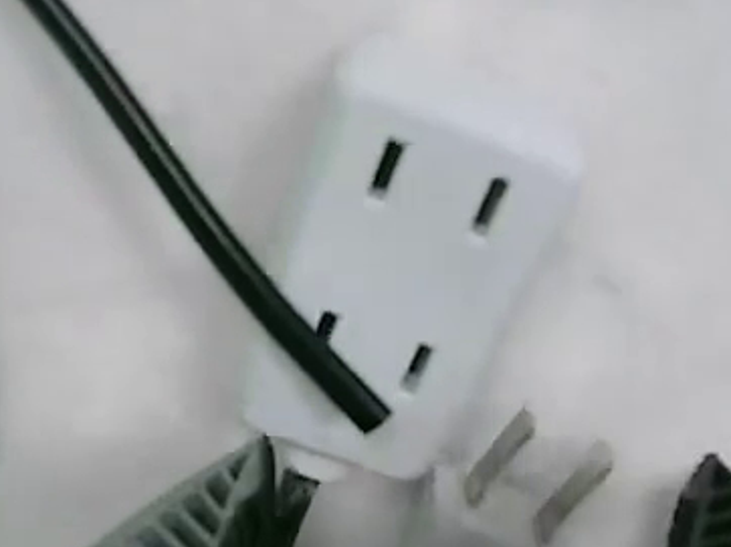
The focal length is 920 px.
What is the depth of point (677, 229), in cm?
12.1
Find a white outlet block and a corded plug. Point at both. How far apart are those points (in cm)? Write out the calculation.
White outlet block: at (437, 196), depth: about 11.3 cm
Corded plug: at (481, 523), depth: about 13.1 cm
Offset across the image: about 4.5 cm
Depth offset = 13.1 - 11.3 = 1.8 cm
Total distance = sqrt(offset across the image^2 + depth offset^2) = sqrt(4.5^2 + 1.8^2) = 4.8 cm
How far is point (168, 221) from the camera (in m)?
0.121
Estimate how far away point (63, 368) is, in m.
0.130
